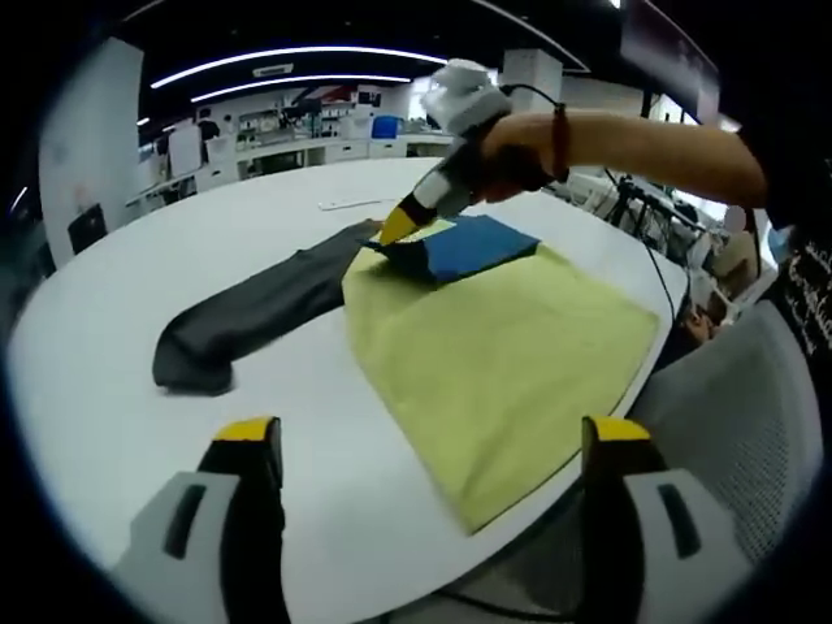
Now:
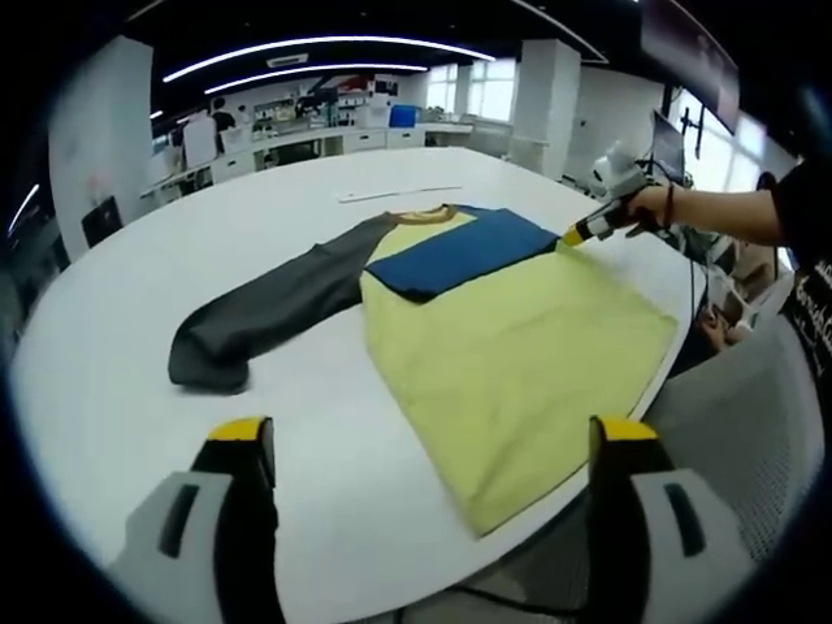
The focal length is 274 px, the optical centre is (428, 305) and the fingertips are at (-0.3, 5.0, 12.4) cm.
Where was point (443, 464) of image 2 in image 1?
[431, 461]
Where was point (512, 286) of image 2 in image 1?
[493, 287]
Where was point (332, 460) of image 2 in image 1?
[319, 459]
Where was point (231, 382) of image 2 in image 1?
[215, 383]
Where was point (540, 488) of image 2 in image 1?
[528, 482]
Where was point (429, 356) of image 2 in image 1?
[413, 355]
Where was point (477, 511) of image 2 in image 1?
[468, 507]
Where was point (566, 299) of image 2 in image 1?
[546, 298]
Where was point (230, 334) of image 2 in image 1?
[214, 336]
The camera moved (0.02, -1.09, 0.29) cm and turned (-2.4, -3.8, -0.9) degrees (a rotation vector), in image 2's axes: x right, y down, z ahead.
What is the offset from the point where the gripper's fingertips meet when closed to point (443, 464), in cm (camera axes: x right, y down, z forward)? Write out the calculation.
In image 1: (431, 461)
Lens distortion: too large to triangulate
Depth by eye ≈ 16.2 cm
Right of the camera ≈ 1.1 cm
Down from the camera ≈ 10.7 cm
From the fingertips = (right, down, depth) − fingertips = (1.1, 10.7, 16.2) − (-0.3, 5.0, 12.4) = (1.4, 5.7, 3.8) cm
Is that point where the fingertips would close? no
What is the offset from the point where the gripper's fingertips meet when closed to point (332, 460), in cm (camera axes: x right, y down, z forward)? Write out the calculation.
In image 1: (319, 459)
Lens distortion: large, but it has little effect on this depth
Without the rotation = (319, 459) rotated by (2.4, 3.8, 0.9) degrees = (339, 439)
Parallax in y = 439 − 460 = -21 px
Pixels from centre = 439 − 305 = 134 px
Depth = (focal length × move down − pixels from centre × move ahead) ÷ parallax = (274 × (-1.09) − 134 × 0.29) ÷ (-21) = (-298.66 − 38.86) ÷ (-21) = -337.52 ÷ (-21) = 16.1 cm
Right of the camera ≈ -6.7 cm
Down from the camera ≈ 10.9 cm
From the fingertips = (right, down, depth) − fingertips = (-6.7, 10.9, 16.1) − (-0.3, 5.0, 12.4) = (-6.4, 5.9, 3.7) cm
Is that point where the fingertips would close? no
